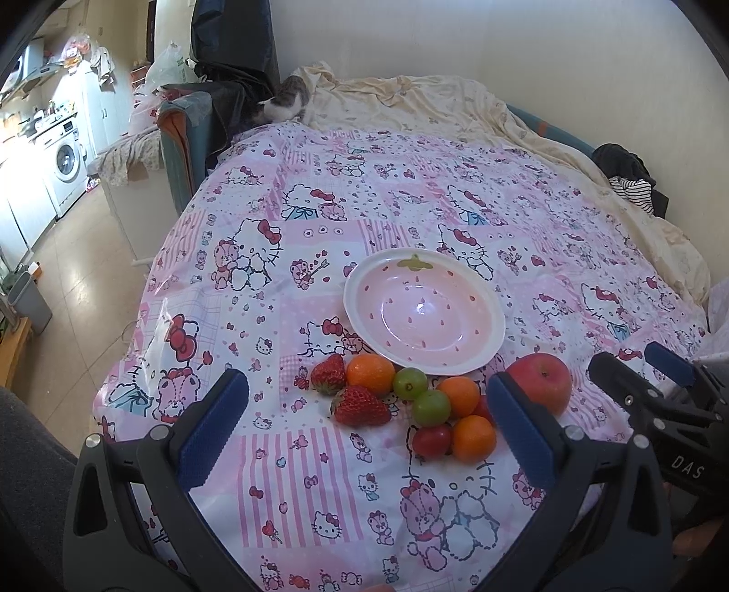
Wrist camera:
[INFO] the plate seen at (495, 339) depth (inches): 11.8
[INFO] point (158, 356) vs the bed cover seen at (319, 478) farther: point (158, 356)
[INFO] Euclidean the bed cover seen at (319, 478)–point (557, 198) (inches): 35.8
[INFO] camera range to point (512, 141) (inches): 41.5
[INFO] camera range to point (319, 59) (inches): 45.6
